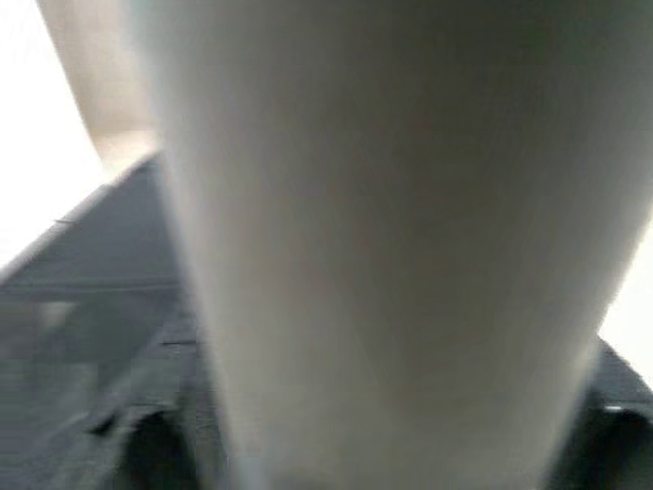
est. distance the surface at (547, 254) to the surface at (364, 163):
2 cm
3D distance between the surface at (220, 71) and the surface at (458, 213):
3 cm
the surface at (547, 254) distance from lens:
4 cm
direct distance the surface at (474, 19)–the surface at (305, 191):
2 cm
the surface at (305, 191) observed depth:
4 cm
